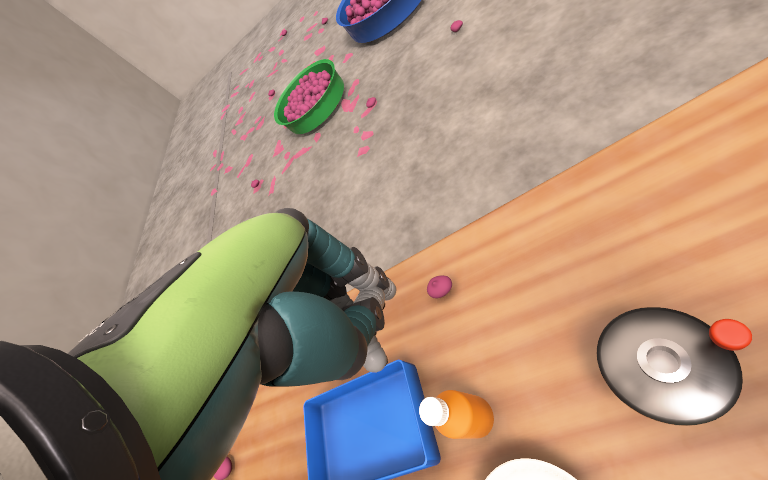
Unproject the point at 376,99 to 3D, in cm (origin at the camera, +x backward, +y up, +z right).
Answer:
(-249.0, 103.8, -5.5)

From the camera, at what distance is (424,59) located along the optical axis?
2.371 m

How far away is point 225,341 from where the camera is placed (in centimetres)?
7.8

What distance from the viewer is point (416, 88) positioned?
2.277 metres

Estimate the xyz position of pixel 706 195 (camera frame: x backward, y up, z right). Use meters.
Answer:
(-0.459, 0.061, 0.439)

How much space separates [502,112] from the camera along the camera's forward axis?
1.773m

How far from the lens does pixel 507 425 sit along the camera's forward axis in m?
0.472

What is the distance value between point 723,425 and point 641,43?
1750mm

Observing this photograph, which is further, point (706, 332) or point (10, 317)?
point (10, 317)

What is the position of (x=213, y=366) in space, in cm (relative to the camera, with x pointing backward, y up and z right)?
(-7.3, -2.8, -3.7)

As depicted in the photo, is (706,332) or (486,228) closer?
(706,332)

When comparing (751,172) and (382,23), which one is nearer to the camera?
(751,172)

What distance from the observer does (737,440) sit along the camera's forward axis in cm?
35.3

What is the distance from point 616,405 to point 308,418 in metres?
0.480

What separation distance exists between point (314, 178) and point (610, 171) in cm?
216.8

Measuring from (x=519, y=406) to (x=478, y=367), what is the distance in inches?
3.00

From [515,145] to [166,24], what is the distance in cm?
587.5

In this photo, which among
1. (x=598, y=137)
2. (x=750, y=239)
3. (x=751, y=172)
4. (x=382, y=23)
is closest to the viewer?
(x=750, y=239)

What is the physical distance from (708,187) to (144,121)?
6247 millimetres

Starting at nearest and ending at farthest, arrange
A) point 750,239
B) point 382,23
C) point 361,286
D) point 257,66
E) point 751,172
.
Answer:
point 361,286 → point 750,239 → point 751,172 → point 382,23 → point 257,66

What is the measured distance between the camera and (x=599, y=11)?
170.6cm

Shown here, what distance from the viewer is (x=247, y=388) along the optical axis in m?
0.080

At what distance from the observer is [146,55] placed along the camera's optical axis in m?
5.300
